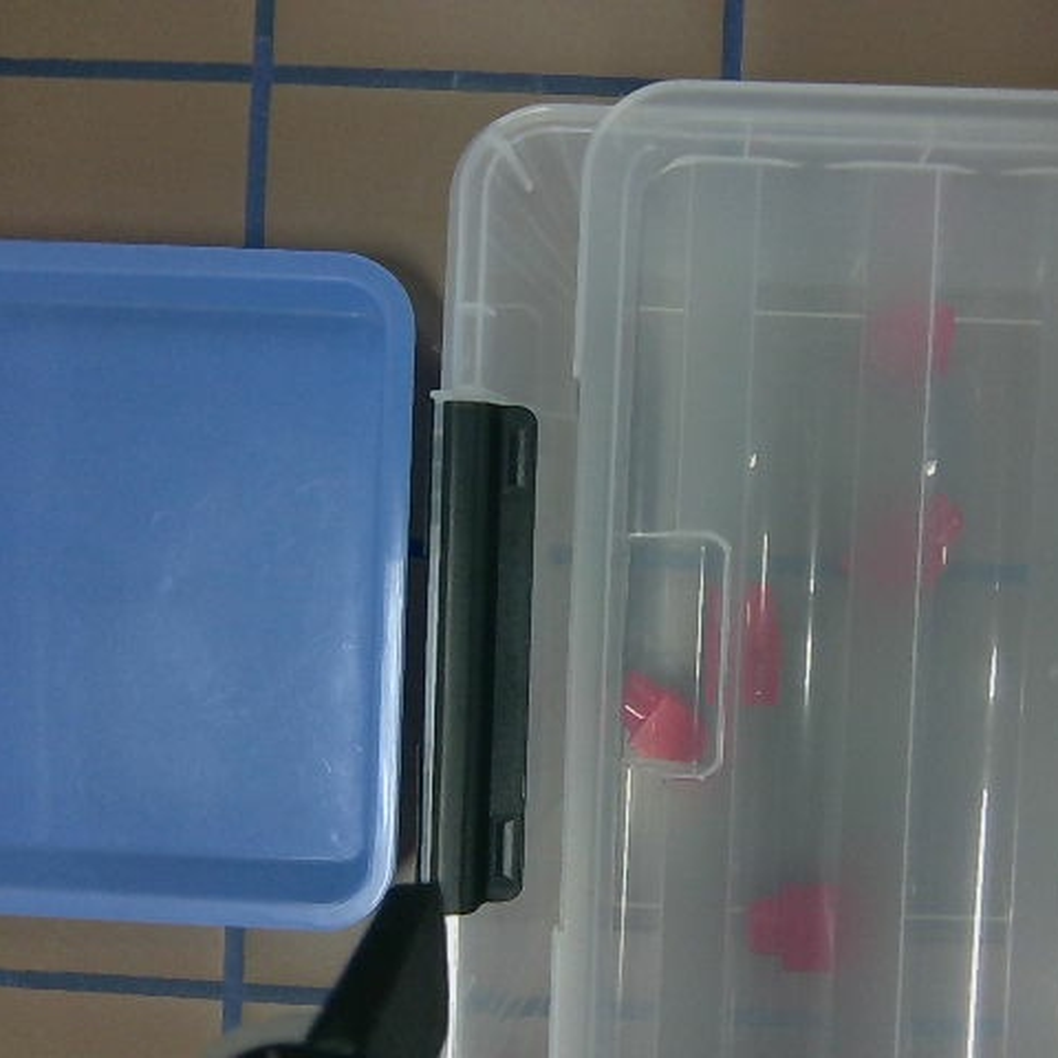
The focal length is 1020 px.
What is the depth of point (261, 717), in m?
0.53
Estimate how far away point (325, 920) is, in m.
0.51
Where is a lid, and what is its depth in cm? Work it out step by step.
Pixel: (188, 419)
Opposite edges: (168, 920), (188, 251)
Size in the image = sqrt((188 - 168)^2 + (920 - 251)^2) = 669 px
True size: about 33.2 cm
Distance = focal length * true size / size in the image = 1020 * 33.2 / 669 = 50.6 cm
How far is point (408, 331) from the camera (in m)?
0.49
